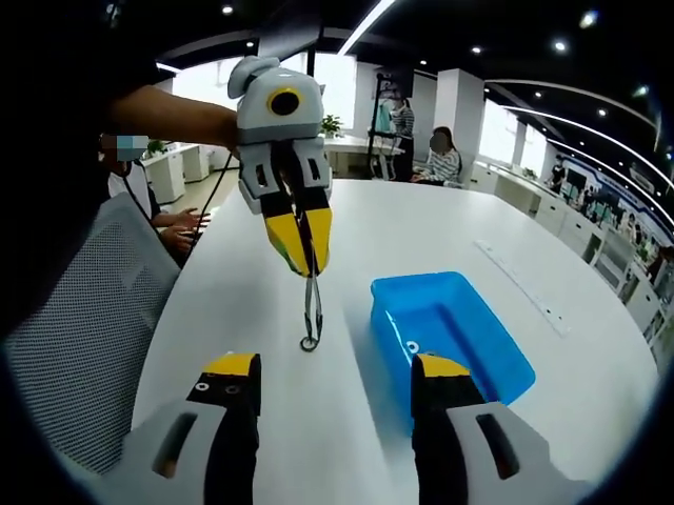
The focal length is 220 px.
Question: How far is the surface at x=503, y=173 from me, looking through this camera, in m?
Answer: 2.353 meters

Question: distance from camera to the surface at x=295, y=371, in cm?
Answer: 18.8 centimeters

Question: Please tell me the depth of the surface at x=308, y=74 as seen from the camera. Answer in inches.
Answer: 28.2 inches

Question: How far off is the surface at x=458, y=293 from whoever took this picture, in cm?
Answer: 24.2 centimeters

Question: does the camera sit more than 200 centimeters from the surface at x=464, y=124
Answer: yes

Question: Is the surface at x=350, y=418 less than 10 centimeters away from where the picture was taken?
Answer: no

